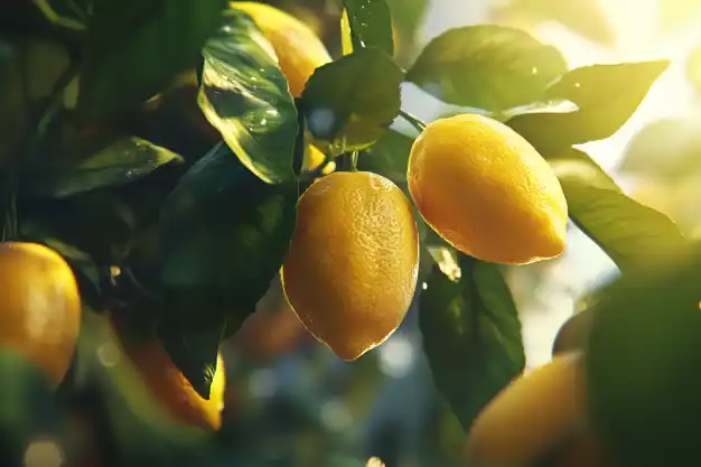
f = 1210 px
Please tell me the depth of the ripe lemon @ (353, 261) as seen from the camera. (in cm) Roughly is fine. The ripe lemon @ (353, 261) appears at a camera distance of 54 centimetres.
I'd like to know the width of the ripe lemon @ (353, 261). (in cm) Roughly is fine. Edge to edge, the ripe lemon @ (353, 261) spans 6 centimetres.
How much does the ripe lemon @ (353, 261) measure along its longest side, in cm? Roughly is fine. The longest measurement of the ripe lemon @ (353, 261) is around 8 centimetres.
